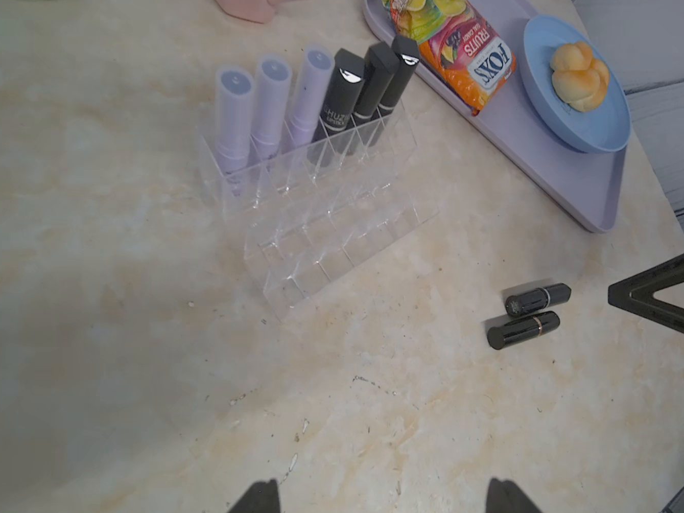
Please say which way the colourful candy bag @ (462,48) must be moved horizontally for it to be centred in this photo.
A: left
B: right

A

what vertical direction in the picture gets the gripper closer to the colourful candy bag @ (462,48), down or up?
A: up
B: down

A

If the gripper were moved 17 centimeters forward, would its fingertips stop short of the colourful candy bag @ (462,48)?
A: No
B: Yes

B

